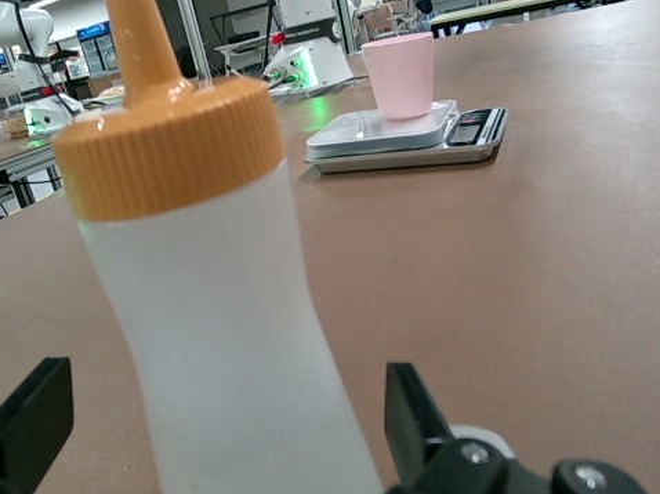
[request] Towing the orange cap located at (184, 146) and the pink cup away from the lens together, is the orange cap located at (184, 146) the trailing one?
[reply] yes
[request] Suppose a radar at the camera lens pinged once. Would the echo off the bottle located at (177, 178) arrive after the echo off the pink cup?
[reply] no
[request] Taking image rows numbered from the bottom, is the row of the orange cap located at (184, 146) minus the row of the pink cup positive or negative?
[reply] negative
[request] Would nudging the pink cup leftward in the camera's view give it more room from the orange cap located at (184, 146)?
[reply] no
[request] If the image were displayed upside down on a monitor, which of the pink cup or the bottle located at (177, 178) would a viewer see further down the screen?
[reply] the pink cup
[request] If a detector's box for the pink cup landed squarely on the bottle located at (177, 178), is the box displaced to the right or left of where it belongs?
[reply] left
